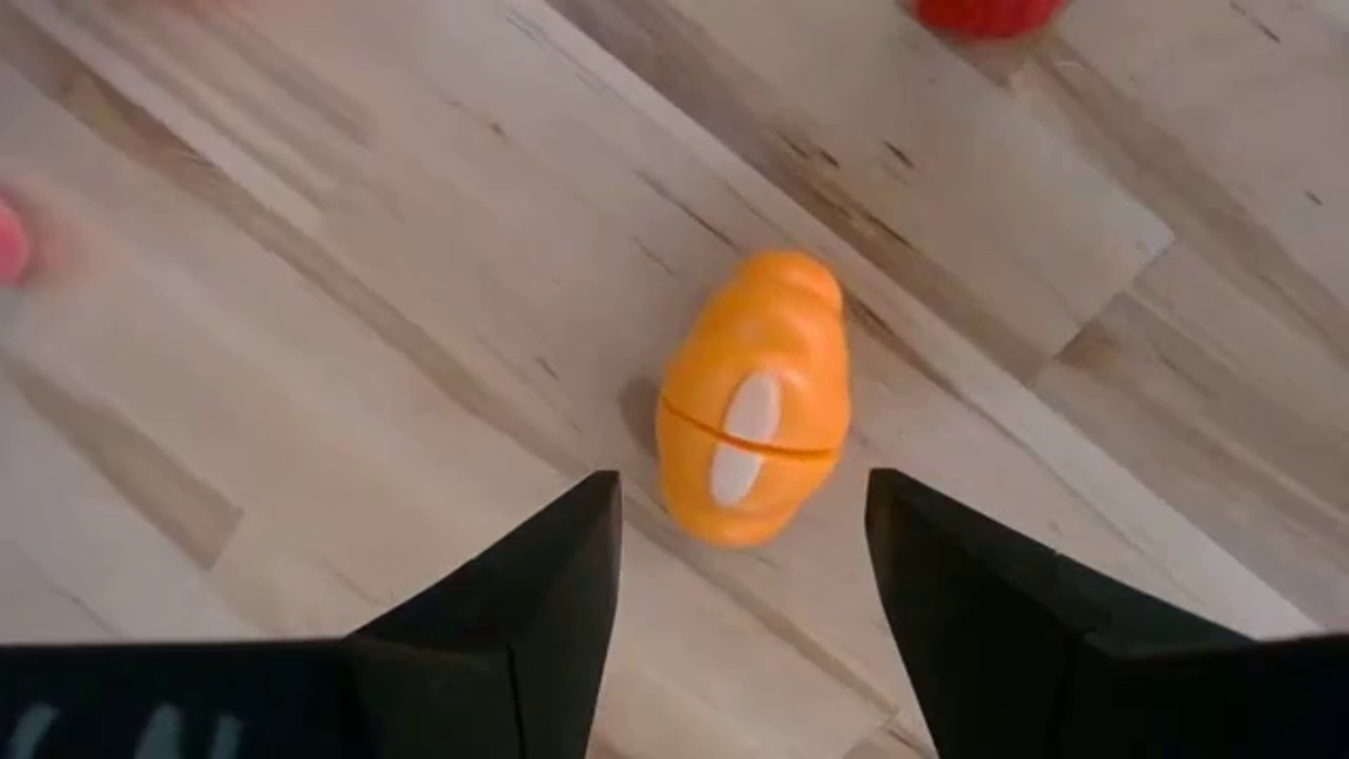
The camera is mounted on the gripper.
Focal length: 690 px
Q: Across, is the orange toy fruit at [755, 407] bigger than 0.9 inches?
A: yes
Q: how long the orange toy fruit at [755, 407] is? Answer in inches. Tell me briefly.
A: It measures roughly 2.6 inches.
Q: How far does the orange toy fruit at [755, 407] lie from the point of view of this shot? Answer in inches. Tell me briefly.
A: The camera is 5.6 inches from the orange toy fruit at [755, 407].
